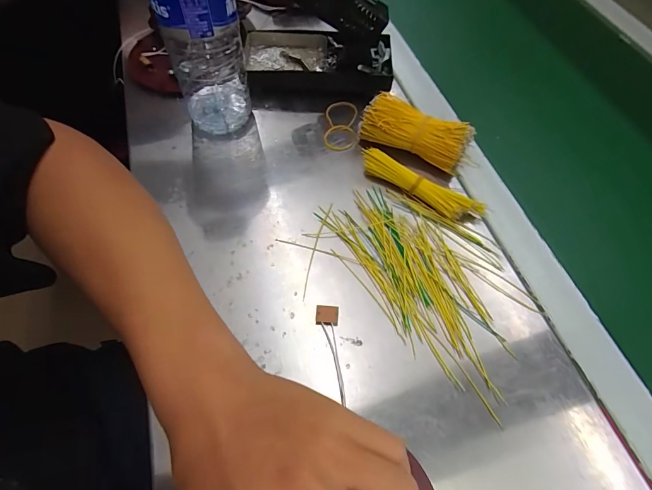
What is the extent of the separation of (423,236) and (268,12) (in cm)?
38.0

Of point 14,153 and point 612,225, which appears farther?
point 612,225

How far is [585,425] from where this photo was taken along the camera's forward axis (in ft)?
0.794

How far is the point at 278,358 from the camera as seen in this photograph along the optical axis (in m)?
0.256

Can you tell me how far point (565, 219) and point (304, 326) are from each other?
1.938 ft

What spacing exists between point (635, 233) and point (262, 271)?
62.6 cm

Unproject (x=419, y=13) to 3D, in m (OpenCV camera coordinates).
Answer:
(0.344, -0.856, 1.327)

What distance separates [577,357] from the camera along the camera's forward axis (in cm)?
26.6

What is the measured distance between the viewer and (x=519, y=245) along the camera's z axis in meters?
0.311

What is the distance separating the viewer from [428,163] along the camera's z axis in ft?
1.166

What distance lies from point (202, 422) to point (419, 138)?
286 millimetres

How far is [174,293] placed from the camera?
228mm

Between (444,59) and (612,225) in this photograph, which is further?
(444,59)

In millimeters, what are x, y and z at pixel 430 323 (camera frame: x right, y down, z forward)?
(79, 60, 272)

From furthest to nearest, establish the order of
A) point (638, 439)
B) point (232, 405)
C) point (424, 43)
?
point (424, 43)
point (638, 439)
point (232, 405)

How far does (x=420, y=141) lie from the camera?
335 millimetres

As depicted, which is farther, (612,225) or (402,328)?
(612,225)

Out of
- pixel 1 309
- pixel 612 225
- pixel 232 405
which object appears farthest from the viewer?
pixel 612 225

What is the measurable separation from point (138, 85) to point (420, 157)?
323 mm

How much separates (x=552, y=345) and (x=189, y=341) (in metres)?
0.257

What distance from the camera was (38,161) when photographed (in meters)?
0.248

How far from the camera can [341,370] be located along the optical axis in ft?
0.832

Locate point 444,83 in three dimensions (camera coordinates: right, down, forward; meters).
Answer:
(0.472, -0.645, 1.429)
